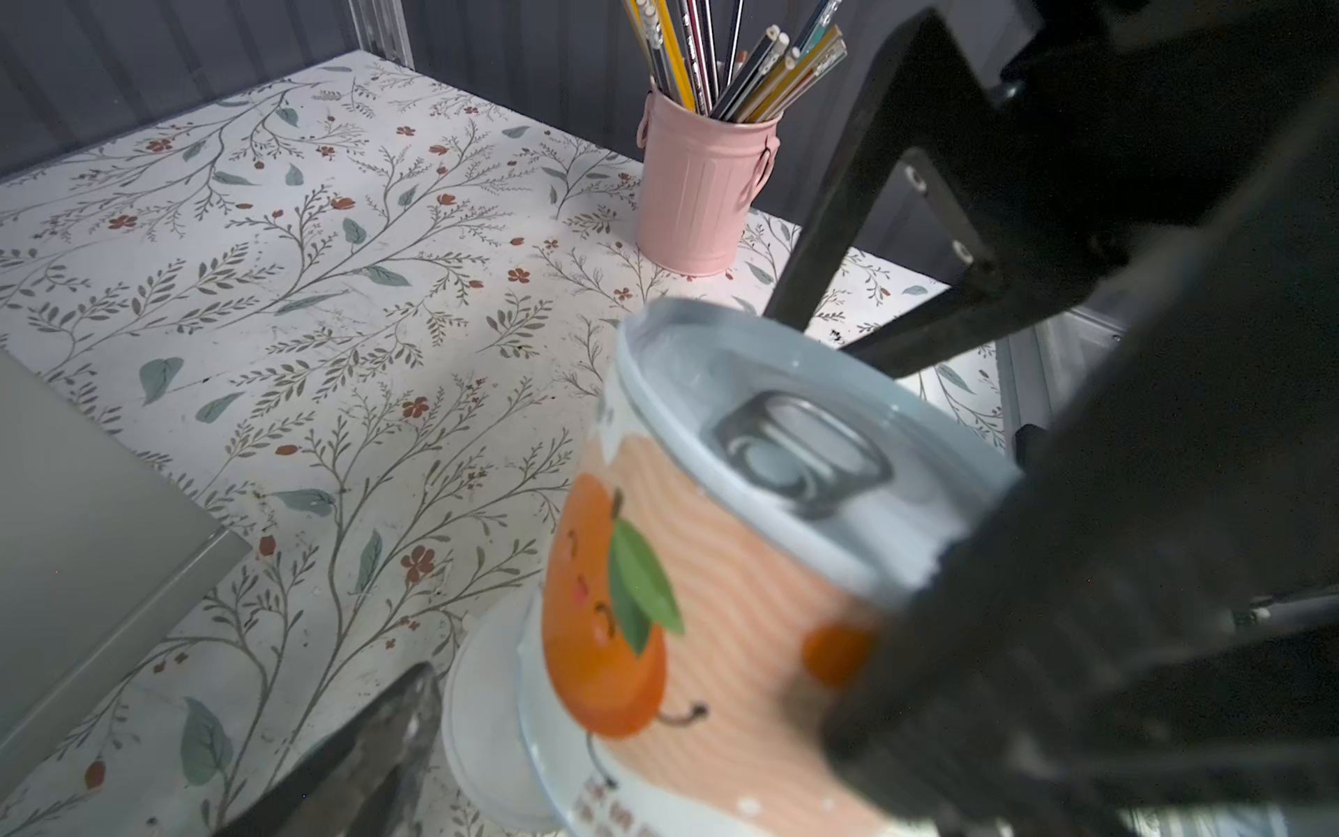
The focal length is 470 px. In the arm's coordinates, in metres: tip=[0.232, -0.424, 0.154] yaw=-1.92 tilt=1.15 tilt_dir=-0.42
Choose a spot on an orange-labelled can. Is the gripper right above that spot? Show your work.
Orange-labelled can: pixel (696, 579)
Where the gripper would land: (666, 689)
Offset right in the image ≈ -0.006 m (measured in the arm's xy plane; from this camera angle, the point appears right of the landing spot)
Offset up in the image ≈ -0.001 m
Image right, in the arm's axes = (cos(yaw), sin(yaw)) = (cos(-1.92), sin(-1.92)) = (-0.342, -0.940)
Image up, in the arm's axes = (-sin(yaw), cos(yaw)) = (0.940, -0.342)
Move = offset right × image right + offset up × image up = -0.006 × (-0.342, -0.940) + (-0.001) × (0.940, -0.342) = (0.001, 0.006) m
Goal = tip + move = (0.232, -0.424) + (0.001, 0.006) = (0.233, -0.418) m
Length of the move = √(0.001² + 0.006²) = 0.006 m
Lined up (within 0.02 m)? 0.006 < 0.02, so yes
